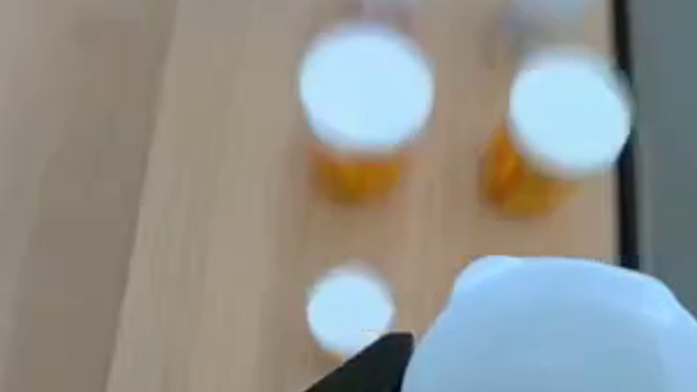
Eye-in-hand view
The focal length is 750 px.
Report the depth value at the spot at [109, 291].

Maybe 34.3 cm.

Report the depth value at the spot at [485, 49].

Maybe 33.9 cm.

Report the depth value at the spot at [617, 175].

Maybe 35.0 cm.

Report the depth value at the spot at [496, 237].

Maybe 31.1 cm.

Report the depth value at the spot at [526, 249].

Maybe 31.0 cm.

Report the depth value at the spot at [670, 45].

Maybe 139.6 cm.

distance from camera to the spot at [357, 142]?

That's 25.0 cm.

